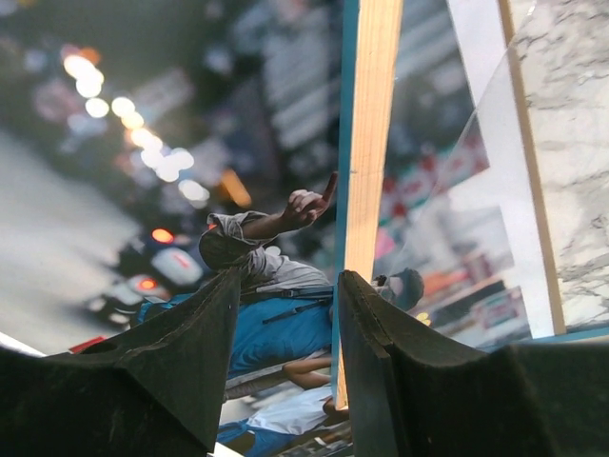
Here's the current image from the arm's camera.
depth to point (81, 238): 174 mm
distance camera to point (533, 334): 281 mm
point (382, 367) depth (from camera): 71 mm
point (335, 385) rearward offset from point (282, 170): 90 mm
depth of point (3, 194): 155 mm
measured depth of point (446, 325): 258 mm
